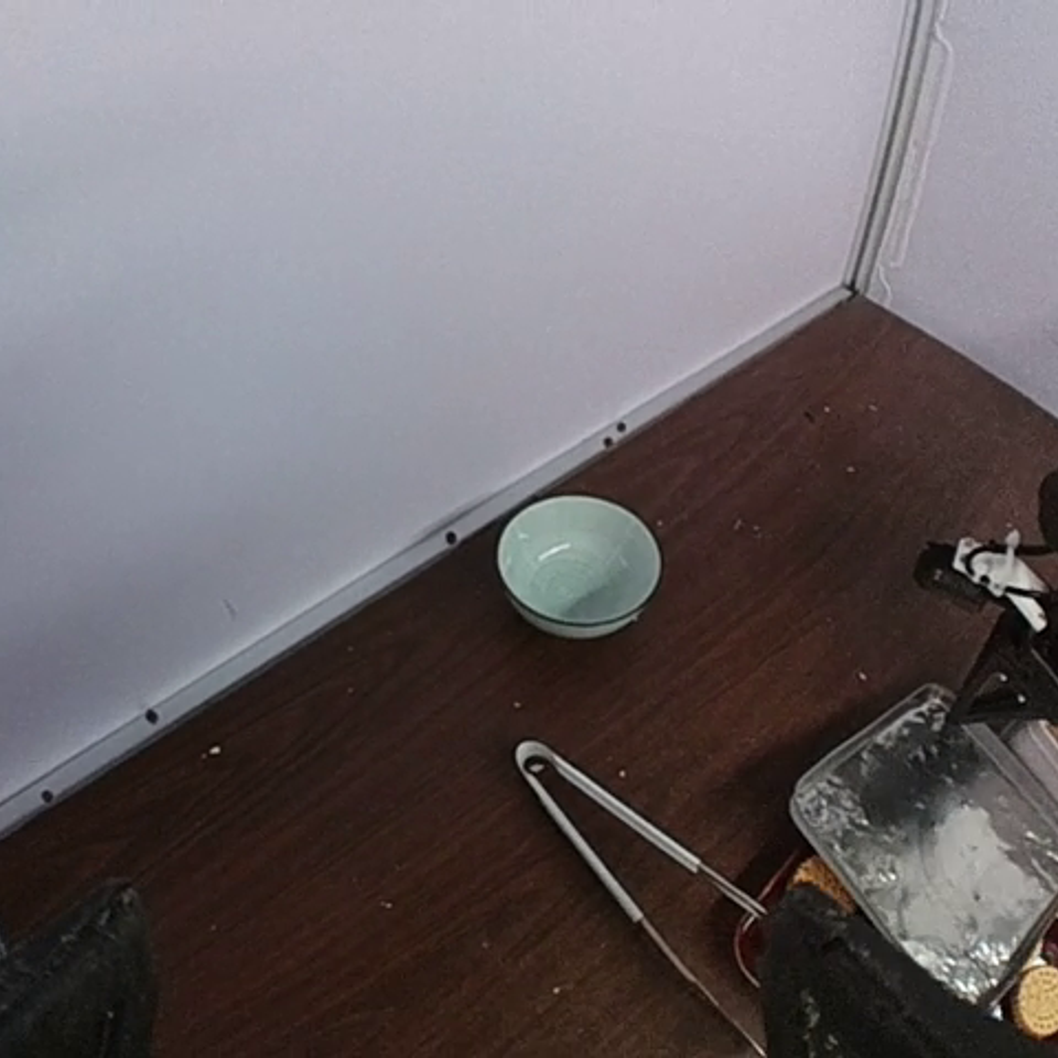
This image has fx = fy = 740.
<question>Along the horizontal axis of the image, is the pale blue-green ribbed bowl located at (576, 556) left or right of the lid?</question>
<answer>Left</answer>
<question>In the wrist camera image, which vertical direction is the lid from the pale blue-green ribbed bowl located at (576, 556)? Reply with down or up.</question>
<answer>Down</answer>
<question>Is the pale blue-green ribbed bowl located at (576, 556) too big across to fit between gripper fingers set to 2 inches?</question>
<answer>Yes</answer>
